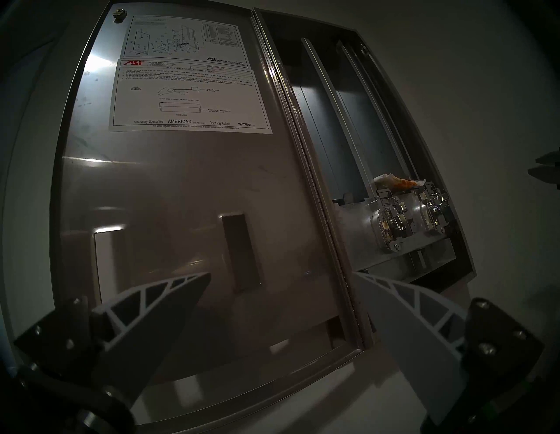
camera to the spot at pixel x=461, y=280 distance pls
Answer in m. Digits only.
0.329
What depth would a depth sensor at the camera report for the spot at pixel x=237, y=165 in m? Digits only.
0.265
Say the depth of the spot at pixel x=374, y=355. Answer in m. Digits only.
0.297
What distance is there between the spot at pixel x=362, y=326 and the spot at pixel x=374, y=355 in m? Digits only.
0.098
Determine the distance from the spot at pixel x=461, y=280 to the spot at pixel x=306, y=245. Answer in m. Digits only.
0.302
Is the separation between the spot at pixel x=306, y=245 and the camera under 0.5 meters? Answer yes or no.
yes
